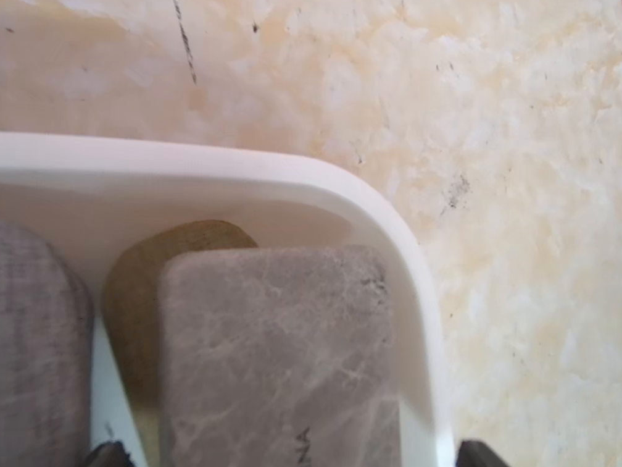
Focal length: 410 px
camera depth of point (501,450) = 24.2 cm.
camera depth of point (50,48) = 15.2 cm.
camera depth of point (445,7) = 24.7 cm.
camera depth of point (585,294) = 28.7 cm.
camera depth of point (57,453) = 8.3 cm.
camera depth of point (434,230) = 23.1 cm.
